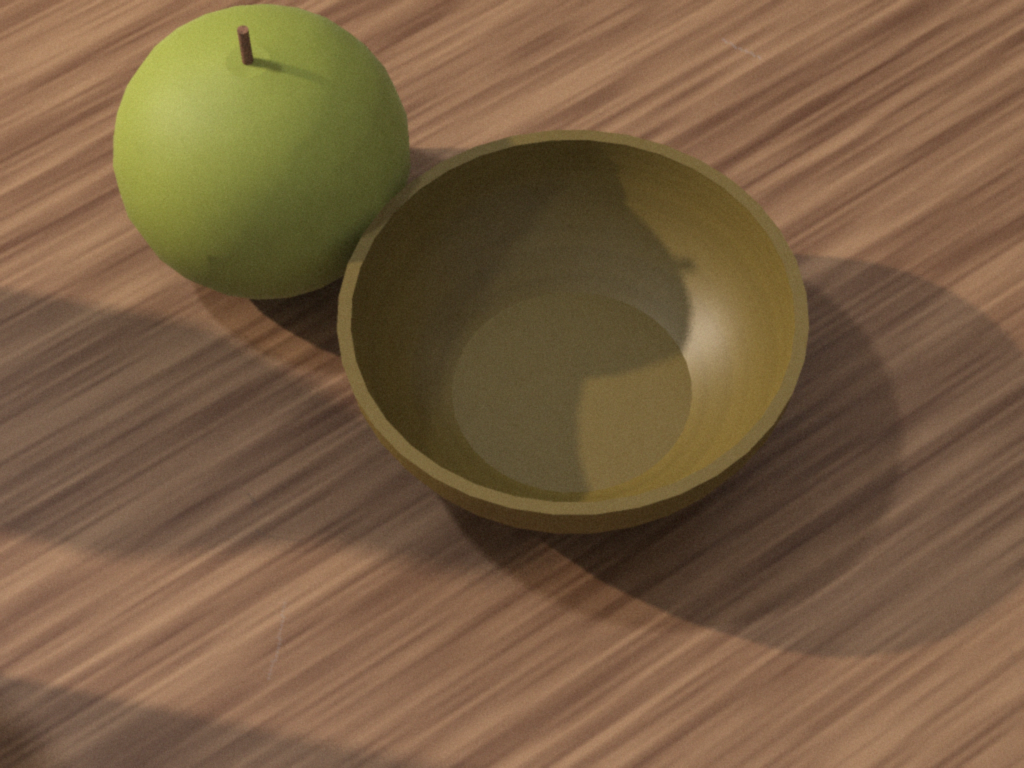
What's the distance from my viewpoint to the bowl at (572, 329)? Tell me briefly. Answer: About 547 mm.
What's the distance between the bowl at (572, 329) and pixel (392, 299)? Tell me briefly. Answer: roughly 44 mm
Say the depth of pixel (199, 202). Tell me briefly. Answer: Roughly 514 mm from the viewpoint.
Depth to pixel (786, 684), please. Answer in a sentence. Answer: Its depth is about 500 mm.
Camera distance of pixel (520, 329)? Tell me briefly. Answer: 547 mm.
What depth does the camera see pixel (392, 299) at? Answer in a sentence. Answer: It's roughly 535 mm from the lens.
Tell me how far into the scene pixel (433, 703) sits, measured from the camera. Tell me briefly. Answer: Estimated at 499 mm.
Estimate depth: pixel (190, 224). Answer in a sentence. Answer: I'd say 518 mm.
